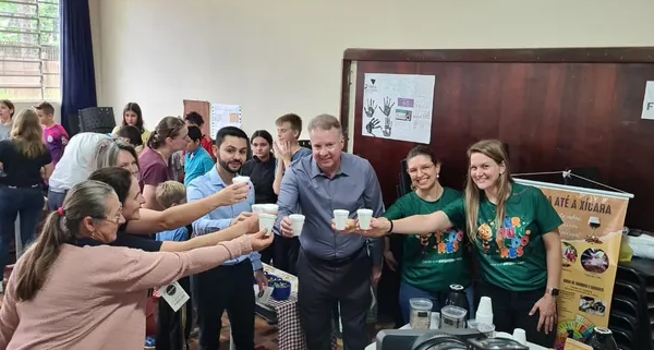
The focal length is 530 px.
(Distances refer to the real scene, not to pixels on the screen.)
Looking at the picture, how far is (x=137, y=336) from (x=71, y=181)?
2326 mm

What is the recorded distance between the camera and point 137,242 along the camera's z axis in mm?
1995

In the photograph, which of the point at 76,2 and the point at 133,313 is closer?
the point at 133,313

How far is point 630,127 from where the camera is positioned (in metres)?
3.01

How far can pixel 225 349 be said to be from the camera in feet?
11.7

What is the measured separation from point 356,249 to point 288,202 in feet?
1.37

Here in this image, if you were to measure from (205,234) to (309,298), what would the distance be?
0.66 metres

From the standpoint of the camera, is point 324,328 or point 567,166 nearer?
point 324,328

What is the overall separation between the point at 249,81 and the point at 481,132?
2.66m

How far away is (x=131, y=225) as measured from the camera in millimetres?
2231

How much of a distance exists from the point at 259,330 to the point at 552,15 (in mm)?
2904

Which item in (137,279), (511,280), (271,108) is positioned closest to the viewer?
(137,279)

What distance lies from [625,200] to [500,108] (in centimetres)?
108

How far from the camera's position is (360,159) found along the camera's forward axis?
2721 mm

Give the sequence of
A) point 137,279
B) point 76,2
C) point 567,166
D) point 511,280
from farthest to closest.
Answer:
point 76,2 → point 567,166 → point 511,280 → point 137,279

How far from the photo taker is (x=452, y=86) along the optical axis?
3762 millimetres

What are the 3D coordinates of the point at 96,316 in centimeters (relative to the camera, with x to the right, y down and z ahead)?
(-71, 43, 158)

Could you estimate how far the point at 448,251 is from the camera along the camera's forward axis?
272cm

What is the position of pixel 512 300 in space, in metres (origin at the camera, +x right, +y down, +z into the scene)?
(0.85, 0.58, 2.44)

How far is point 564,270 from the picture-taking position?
2.81 metres

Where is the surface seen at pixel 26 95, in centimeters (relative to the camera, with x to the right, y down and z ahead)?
(-441, -117, 760)

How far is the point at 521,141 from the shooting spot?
3451 millimetres

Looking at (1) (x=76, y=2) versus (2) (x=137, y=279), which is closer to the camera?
(2) (x=137, y=279)
